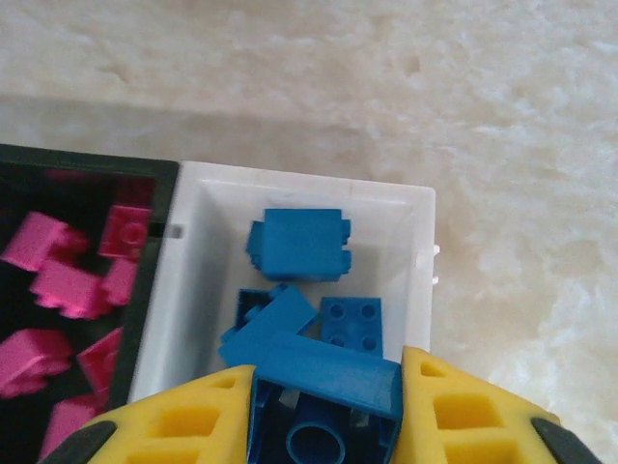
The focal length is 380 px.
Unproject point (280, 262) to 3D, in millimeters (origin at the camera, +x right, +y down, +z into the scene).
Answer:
(-14, 12, 180)

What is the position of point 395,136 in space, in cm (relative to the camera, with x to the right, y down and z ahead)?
(6.1, -7.0, 26.9)

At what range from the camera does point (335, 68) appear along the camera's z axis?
28.5 centimetres

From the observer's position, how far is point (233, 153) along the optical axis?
268 mm

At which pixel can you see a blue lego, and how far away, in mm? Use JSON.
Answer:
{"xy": [329, 372], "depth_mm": 79}

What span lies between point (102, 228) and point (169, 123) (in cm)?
8.9

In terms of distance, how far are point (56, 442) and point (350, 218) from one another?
7.37 inches

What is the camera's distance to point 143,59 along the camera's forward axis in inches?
11.43

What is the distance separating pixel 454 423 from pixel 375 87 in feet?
0.837

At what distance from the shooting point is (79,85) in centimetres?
28.6

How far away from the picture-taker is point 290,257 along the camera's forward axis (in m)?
0.180

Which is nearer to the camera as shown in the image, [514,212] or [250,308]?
[250,308]

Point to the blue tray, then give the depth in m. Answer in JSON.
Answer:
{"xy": [184, 290], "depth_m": 0.173}

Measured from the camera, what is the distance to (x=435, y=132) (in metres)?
0.270

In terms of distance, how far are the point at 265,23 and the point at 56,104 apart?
6.69 inches

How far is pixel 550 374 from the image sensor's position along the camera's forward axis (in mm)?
227

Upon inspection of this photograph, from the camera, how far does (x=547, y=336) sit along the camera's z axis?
0.232 metres

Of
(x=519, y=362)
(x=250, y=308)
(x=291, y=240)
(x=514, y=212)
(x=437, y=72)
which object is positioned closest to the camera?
(x=291, y=240)

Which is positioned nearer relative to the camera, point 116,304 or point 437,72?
point 116,304
